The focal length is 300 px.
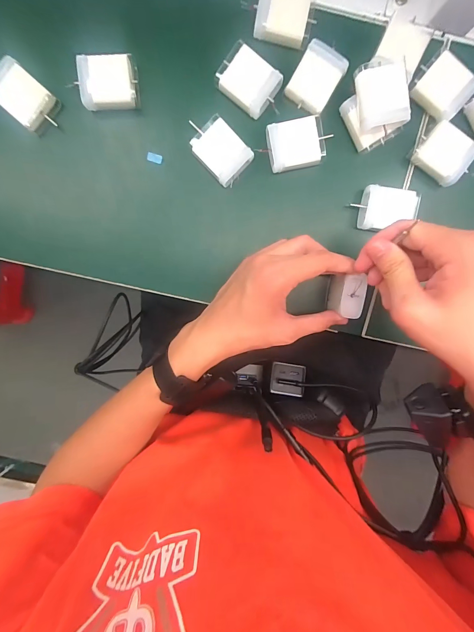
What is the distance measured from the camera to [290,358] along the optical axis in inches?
17.91

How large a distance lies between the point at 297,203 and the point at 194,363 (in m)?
0.194

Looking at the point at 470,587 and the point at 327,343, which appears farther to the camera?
the point at 327,343

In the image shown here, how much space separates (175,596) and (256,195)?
329 millimetres

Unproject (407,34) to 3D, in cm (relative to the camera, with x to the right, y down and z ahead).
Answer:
(15.6, -25.8, 27.1)

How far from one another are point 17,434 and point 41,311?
521mm

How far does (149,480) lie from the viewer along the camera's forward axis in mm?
292

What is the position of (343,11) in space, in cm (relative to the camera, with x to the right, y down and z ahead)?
(10.0, -28.4, 27.6)

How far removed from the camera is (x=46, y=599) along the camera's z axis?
7.77 inches

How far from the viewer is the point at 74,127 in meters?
0.295

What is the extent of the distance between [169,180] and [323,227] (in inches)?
6.54

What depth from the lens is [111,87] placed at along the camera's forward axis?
27.1cm

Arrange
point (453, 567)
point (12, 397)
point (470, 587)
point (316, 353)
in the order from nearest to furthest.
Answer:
point (470, 587), point (453, 567), point (316, 353), point (12, 397)

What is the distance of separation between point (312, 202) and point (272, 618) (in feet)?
1.086

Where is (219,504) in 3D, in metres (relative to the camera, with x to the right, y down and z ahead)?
(-0.015, 0.163, 0.255)

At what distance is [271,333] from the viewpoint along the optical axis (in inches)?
10.65

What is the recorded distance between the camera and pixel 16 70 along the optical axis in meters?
0.270

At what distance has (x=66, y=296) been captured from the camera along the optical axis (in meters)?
1.147

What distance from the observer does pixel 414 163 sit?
0.296 meters

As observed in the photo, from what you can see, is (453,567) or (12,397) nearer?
(453,567)

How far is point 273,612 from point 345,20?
18.77 inches

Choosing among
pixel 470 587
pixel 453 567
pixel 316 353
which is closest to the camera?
pixel 470 587

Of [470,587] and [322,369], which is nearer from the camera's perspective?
[470,587]
